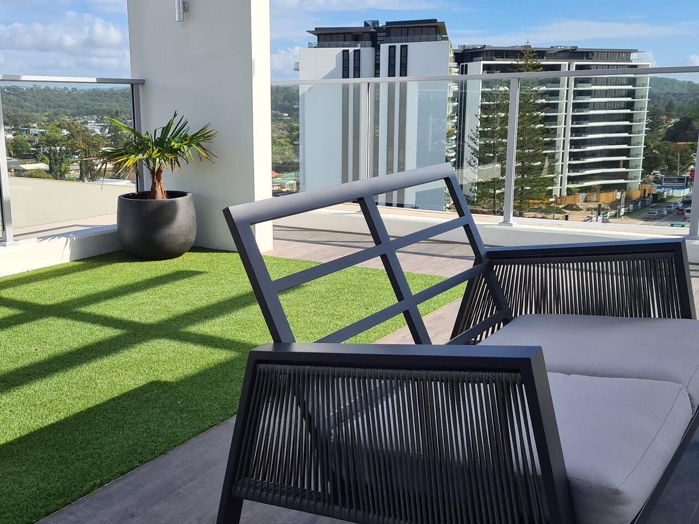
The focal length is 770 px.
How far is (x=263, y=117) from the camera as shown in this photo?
5433mm

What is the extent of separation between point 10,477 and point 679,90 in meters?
4.66

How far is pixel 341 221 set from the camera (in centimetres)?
645

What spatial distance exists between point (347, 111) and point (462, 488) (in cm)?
532

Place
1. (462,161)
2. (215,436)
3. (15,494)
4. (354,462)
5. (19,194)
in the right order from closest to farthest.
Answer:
(354,462) < (15,494) < (215,436) < (19,194) < (462,161)

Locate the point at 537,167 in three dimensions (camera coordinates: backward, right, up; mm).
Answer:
(-5736, 1366, 691)

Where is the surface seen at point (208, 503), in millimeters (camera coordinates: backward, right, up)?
(-2004, -374, -641)

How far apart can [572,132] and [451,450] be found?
14.7ft

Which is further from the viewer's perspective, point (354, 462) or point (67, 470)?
point (67, 470)

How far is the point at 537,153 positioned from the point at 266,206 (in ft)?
14.1

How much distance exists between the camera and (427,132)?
6.13m

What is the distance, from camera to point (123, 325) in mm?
3648

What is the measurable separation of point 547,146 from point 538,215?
506 millimetres

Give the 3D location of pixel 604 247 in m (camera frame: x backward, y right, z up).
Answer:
(-2.34, 0.75, 0.04)

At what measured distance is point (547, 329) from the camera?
226 cm

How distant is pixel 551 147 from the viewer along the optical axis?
5596 mm

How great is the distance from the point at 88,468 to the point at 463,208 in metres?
1.42

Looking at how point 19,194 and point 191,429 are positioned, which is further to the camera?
point 19,194

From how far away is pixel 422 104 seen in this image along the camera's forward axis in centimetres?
614

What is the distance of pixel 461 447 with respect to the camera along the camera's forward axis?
1.41m

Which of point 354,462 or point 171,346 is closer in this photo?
point 354,462

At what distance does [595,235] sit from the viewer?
549 cm

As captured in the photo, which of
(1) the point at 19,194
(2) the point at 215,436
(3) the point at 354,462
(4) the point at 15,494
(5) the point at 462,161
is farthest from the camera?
(5) the point at 462,161
